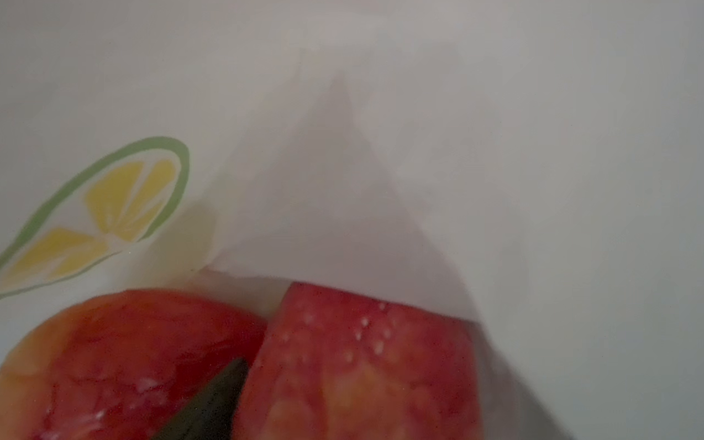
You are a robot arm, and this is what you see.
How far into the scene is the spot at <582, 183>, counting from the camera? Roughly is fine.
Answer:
~11cm
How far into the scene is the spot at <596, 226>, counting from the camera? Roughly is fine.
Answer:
~10cm
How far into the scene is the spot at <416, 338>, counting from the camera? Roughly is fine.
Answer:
~8cm
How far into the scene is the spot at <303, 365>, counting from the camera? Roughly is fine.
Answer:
~8cm
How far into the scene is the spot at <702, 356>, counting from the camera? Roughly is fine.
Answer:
~9cm
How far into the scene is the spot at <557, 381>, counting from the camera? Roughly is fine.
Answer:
~10cm
